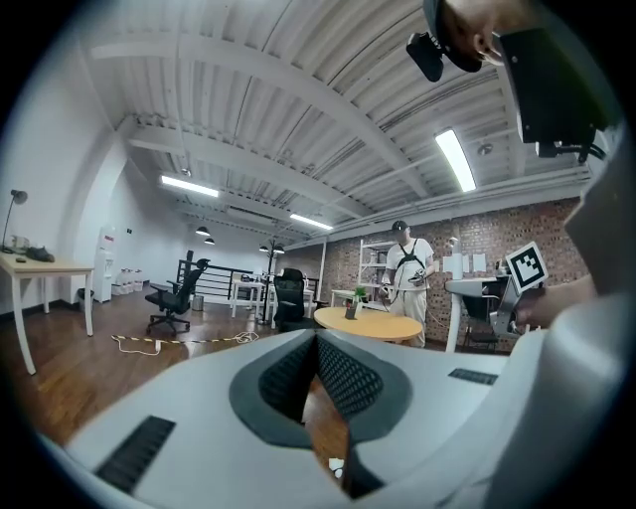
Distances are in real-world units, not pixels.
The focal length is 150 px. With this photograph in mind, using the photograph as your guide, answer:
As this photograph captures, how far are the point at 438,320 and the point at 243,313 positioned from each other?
15.143ft

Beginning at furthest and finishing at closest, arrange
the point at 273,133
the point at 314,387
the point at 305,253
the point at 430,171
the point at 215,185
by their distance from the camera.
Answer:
the point at 305,253 → the point at 215,185 → the point at 430,171 → the point at 273,133 → the point at 314,387

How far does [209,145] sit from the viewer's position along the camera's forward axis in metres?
2.017

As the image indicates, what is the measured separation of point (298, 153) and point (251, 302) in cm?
409.2

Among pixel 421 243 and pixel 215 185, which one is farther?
pixel 215 185

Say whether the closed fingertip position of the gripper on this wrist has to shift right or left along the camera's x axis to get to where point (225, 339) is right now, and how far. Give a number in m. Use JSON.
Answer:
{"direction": "left", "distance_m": 1.511}

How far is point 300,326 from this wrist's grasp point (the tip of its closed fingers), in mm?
1916

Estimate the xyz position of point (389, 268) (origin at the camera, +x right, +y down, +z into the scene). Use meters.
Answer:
(1.019, 0.242, 2.053)

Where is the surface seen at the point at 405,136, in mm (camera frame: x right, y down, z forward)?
(1355, -1802, 1796)

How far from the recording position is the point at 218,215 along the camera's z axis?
5.526 meters

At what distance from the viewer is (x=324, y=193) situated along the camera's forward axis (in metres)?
3.397

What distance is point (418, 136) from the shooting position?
1.726m

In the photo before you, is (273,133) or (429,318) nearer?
(273,133)

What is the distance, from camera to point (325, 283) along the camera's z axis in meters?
5.845

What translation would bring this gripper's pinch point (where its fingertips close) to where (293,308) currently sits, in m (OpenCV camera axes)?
(-0.381, 0.788, 2.025)

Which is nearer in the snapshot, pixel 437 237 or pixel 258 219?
pixel 437 237

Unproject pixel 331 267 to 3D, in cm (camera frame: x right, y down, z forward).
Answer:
(49.0, 60.9, 576.6)

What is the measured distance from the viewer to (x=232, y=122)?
1.762m

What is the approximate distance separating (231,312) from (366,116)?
4.849 metres

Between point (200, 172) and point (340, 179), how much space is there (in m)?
3.570

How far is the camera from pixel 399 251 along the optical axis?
1.962 m

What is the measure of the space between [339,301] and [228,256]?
4949 mm

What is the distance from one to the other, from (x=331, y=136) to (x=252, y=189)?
108.83 inches

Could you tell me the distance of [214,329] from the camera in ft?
7.287

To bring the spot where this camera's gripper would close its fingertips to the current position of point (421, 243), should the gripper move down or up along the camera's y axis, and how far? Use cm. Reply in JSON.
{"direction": "up", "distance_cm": 17.9}

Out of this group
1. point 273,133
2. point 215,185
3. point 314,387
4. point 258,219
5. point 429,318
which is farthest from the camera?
point 258,219

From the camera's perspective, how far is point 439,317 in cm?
253.8
